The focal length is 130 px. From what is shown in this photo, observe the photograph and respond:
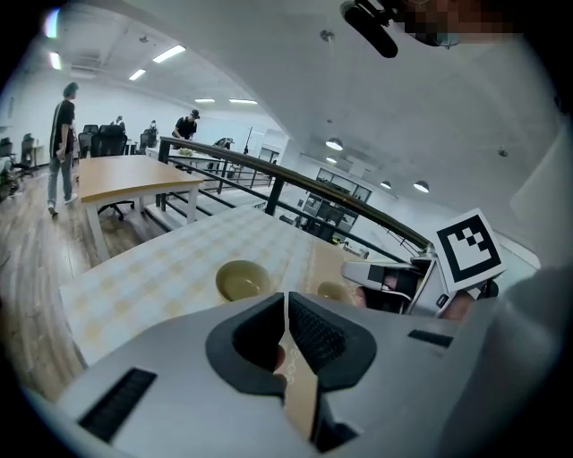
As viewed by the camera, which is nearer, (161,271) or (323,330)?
(323,330)

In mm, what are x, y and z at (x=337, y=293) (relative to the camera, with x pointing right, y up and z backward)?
(147, -190, -341)

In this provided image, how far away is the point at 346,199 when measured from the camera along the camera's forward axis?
783mm

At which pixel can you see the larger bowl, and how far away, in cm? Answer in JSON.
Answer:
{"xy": [241, 281], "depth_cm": 28.9}

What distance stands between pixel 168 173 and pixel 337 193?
122.3 cm

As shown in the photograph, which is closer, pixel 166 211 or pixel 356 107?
pixel 166 211

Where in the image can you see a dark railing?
[295,183]

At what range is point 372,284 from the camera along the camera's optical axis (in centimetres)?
14.0

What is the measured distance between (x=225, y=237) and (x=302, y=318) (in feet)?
1.33

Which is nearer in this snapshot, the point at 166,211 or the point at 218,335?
the point at 218,335

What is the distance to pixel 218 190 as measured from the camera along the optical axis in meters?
2.43

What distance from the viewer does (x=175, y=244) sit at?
1.029 ft

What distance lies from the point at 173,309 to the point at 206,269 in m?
0.12

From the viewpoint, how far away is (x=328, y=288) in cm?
34.2

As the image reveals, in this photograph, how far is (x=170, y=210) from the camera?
1.41m

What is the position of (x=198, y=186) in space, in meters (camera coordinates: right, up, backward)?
(-0.659, 0.303, -0.913)

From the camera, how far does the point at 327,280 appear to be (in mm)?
421

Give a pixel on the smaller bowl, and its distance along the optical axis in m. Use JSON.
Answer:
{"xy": [335, 292], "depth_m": 0.343}

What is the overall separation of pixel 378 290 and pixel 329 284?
22.7 cm

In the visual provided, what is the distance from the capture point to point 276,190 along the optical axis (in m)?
0.91
